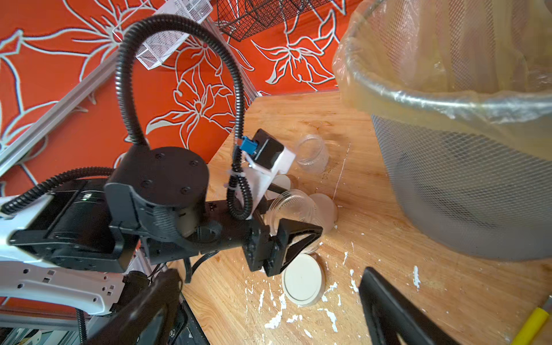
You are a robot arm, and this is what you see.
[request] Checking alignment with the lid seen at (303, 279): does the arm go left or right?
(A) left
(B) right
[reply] B
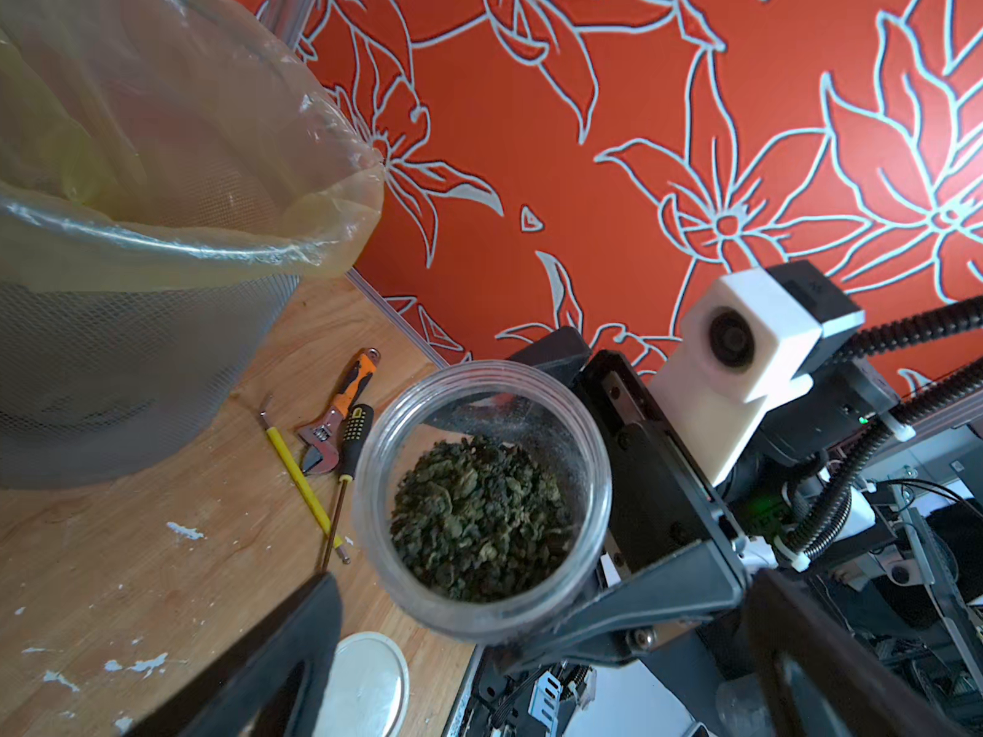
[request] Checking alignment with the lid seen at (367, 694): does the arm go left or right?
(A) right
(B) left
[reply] B
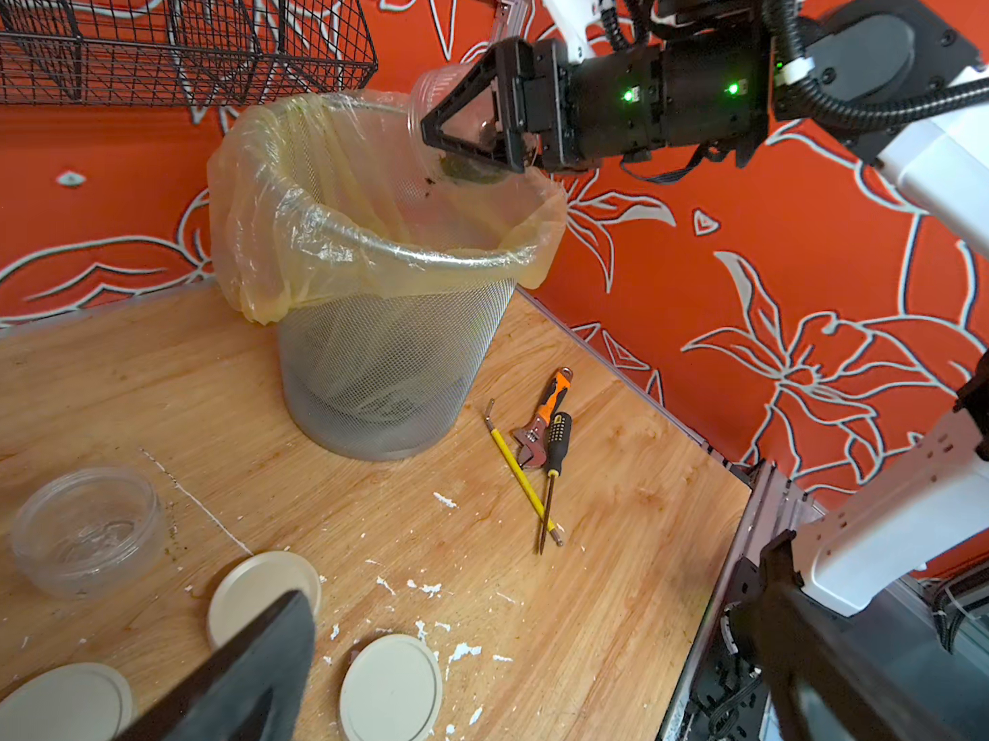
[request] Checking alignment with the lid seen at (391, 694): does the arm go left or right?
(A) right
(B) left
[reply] B
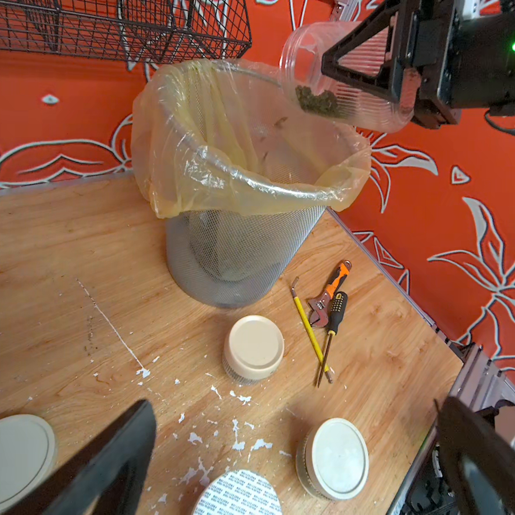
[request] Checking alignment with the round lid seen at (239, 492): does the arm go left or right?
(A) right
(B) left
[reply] B
